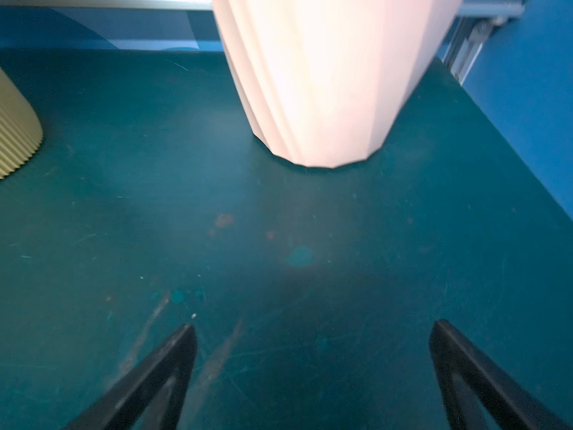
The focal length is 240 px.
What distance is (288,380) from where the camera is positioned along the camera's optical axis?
0.142 m

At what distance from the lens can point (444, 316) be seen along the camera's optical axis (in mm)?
154

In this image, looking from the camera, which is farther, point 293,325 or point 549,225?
point 549,225

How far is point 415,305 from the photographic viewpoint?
0.521 ft

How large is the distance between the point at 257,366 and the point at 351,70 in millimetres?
173

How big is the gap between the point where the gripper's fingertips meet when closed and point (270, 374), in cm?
6.4

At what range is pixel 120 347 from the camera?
0.156 m

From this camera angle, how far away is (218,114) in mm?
278

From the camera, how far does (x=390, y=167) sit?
226mm

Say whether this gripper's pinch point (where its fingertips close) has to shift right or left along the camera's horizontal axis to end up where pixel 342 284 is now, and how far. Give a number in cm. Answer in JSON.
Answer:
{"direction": "right", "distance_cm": 3.3}

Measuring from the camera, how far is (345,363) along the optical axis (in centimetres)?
14.5

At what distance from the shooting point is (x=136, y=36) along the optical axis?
358 mm

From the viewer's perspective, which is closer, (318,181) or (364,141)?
(364,141)

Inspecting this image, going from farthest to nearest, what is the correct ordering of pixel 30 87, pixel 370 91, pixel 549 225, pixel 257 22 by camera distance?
1. pixel 30 87
2. pixel 549 225
3. pixel 370 91
4. pixel 257 22

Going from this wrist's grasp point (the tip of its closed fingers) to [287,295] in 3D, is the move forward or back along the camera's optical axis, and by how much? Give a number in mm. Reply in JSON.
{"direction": "forward", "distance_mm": 69}

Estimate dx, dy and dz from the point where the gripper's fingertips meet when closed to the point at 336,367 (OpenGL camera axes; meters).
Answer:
(0.023, -0.039, -0.046)

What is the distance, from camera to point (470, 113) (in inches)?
10.59

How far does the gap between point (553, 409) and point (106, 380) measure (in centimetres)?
24.5

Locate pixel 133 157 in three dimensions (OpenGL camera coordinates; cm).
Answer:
(-14.7, 5.3, -24.2)

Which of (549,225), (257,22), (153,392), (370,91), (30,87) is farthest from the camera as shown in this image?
(30,87)

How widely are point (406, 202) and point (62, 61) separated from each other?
1.586 feet

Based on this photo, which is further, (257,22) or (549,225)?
(549,225)

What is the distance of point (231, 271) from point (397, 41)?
0.565 ft

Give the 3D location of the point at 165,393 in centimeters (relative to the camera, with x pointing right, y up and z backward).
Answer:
(-4.0, -5.6, -8.9)

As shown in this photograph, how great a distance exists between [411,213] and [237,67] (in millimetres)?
176

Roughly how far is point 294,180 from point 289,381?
141mm

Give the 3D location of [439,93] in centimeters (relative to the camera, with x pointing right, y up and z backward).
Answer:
(20.3, 15.0, -29.2)
